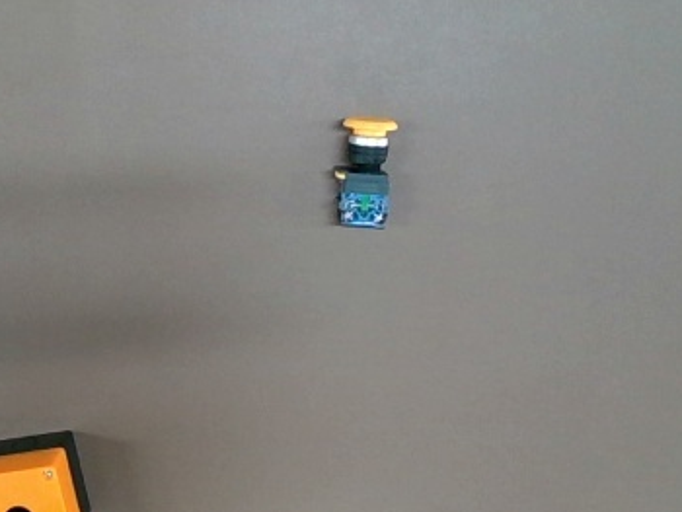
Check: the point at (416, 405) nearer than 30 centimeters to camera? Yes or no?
No.
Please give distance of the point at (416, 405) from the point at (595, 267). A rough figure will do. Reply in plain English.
Straight line: 18 centimeters.
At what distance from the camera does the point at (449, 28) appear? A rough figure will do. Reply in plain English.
It's about 56 centimeters away.
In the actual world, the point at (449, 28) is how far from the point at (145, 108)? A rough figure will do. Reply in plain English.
Somewhere around 23 centimeters.
